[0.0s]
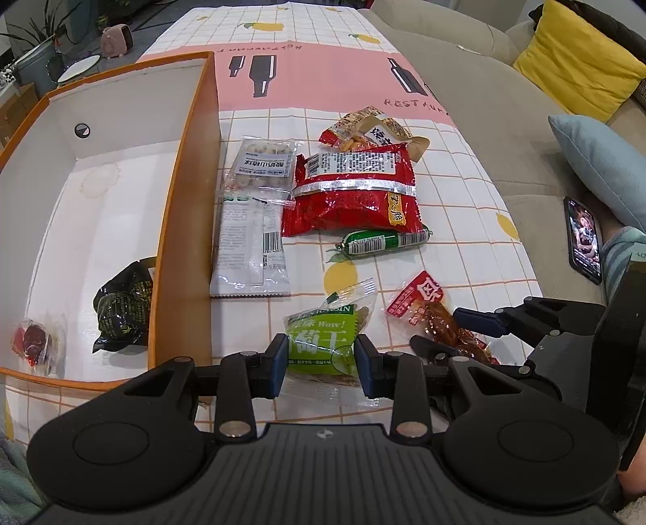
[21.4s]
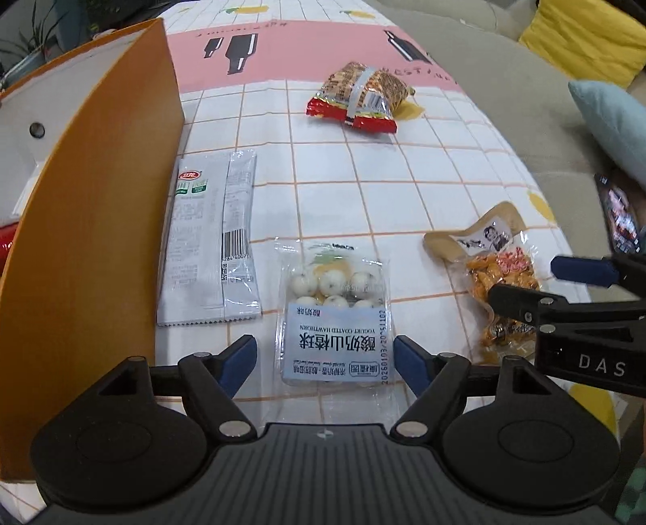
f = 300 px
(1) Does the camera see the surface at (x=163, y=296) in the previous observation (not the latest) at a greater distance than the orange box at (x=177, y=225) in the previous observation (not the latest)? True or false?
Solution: False
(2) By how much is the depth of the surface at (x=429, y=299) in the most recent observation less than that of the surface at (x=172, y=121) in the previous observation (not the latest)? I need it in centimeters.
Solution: 9.8 cm
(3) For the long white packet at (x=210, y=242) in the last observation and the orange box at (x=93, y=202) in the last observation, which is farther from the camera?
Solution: The long white packet
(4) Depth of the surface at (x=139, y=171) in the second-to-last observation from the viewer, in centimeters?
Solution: About 27.9 cm
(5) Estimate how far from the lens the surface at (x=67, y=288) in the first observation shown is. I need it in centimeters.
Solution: About 20.7 cm
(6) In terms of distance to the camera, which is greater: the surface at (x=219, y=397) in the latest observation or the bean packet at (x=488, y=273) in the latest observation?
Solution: The bean packet at (x=488, y=273) in the latest observation
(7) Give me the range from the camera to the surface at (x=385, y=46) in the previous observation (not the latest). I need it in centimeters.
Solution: About 55.3 cm
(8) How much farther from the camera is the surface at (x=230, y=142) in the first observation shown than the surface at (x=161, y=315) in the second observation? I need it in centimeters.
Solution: 16.2 cm
